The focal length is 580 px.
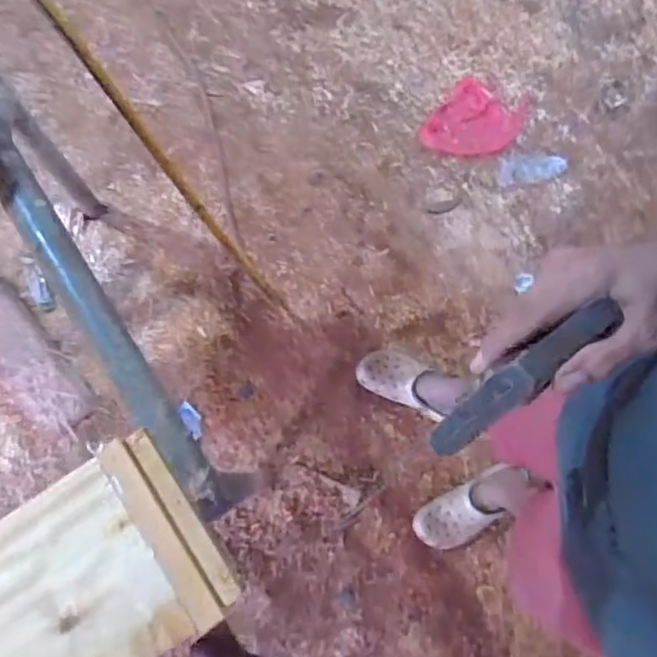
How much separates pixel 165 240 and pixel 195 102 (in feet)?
1.37

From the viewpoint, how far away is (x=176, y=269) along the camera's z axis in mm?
1449

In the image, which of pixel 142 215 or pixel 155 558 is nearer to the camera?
pixel 155 558

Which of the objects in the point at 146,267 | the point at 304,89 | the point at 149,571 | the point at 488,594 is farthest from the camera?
the point at 304,89

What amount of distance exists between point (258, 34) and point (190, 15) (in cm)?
21.0

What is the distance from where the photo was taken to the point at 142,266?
4.750ft

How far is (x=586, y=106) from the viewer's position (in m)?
1.54

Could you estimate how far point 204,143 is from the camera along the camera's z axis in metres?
1.53

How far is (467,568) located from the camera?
130.5 centimetres

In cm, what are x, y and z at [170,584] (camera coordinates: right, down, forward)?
(-11.7, 19.0, 42.8)

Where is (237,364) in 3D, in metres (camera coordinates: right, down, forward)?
(-0.219, 0.087, 1.391)

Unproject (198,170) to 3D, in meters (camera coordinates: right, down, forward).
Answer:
(-0.341, -0.414, 1.515)

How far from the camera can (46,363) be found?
1337mm

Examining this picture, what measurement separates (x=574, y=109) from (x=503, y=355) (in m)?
1.43

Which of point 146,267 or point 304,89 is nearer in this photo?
point 146,267

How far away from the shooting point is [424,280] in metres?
1.46

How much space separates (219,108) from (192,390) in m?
0.78

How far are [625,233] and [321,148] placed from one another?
82.1cm

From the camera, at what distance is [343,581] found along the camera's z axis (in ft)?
4.27

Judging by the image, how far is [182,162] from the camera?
152.0 centimetres

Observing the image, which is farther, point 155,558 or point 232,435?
point 232,435

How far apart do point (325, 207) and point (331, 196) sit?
0.127 feet

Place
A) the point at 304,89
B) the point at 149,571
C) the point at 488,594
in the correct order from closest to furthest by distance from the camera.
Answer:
the point at 149,571 < the point at 488,594 < the point at 304,89
